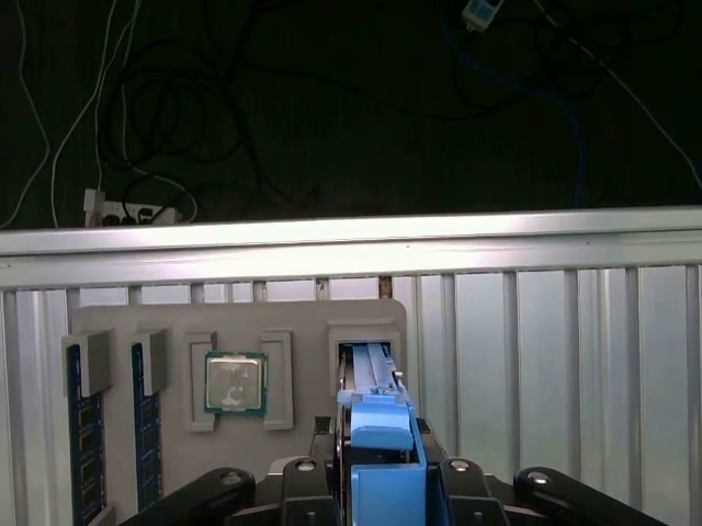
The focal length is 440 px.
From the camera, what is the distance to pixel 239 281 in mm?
275

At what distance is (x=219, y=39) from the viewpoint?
108.4 centimetres

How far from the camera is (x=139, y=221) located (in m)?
1.097

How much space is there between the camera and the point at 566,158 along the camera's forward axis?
3.611 ft

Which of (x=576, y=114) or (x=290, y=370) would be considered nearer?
(x=290, y=370)

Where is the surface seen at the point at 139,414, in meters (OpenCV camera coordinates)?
(-0.121, 0.084, 0.246)

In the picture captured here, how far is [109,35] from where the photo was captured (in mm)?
1096

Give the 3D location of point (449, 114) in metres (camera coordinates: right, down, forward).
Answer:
(0.248, -0.391, 1.094)

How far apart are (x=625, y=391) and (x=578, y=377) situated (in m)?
0.033

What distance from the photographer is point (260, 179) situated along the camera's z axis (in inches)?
43.15

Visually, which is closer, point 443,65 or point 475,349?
point 475,349

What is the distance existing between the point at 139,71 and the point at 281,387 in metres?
1.127

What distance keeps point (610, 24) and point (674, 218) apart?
3.635 feet

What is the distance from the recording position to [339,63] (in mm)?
1085

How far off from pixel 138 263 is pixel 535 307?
0.256 meters

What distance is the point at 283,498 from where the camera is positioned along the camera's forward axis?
9.3 cm

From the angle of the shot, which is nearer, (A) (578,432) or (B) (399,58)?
(A) (578,432)

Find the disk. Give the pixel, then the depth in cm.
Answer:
(374,379), 17.0 cm
